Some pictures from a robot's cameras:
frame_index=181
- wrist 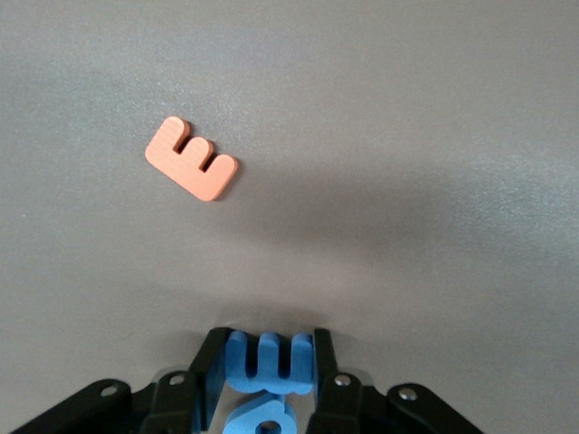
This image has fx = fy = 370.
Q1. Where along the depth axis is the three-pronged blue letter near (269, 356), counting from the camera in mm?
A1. approx. 148 millimeters

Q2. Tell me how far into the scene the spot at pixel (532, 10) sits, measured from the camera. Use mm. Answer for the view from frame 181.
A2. approx. 135 millimeters

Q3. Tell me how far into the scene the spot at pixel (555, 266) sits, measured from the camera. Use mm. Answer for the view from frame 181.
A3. approx. 148 millimeters

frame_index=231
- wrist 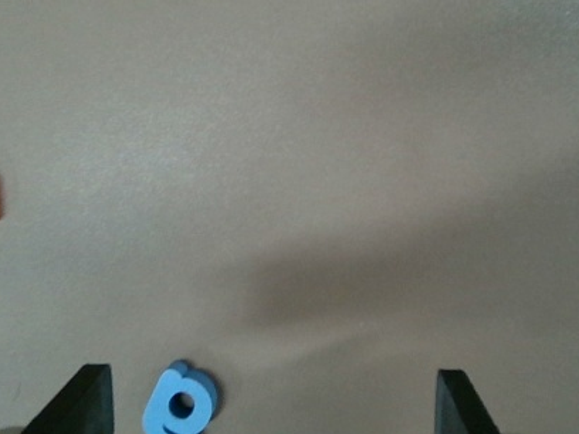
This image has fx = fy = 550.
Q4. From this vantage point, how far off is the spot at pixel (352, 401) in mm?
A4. approx. 209 millimeters

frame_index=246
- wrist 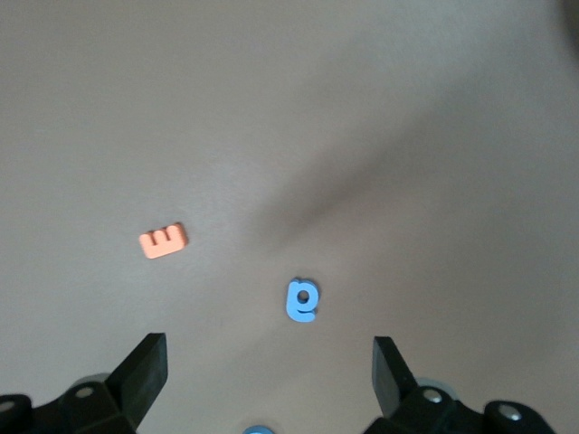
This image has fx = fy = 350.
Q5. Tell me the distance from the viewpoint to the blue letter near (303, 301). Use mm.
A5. approx. 279 millimeters

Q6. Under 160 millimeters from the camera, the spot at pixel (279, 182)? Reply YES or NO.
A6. NO

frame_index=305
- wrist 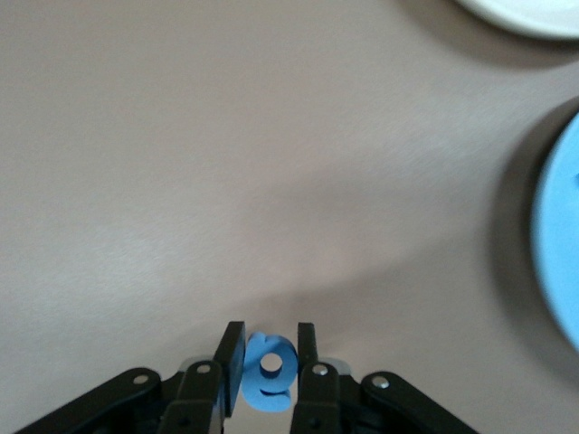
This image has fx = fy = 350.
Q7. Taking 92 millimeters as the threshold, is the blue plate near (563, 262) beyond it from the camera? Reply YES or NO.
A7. YES

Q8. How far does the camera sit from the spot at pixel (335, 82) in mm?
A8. approx. 210 millimeters

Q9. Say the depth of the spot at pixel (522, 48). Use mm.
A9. approx. 215 millimeters

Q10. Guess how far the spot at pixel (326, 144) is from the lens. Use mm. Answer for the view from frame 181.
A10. approx. 144 millimeters

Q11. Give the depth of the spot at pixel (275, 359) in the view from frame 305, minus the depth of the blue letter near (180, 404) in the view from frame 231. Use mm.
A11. -45 millimeters

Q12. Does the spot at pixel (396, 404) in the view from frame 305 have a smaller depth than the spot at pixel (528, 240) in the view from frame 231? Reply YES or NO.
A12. YES

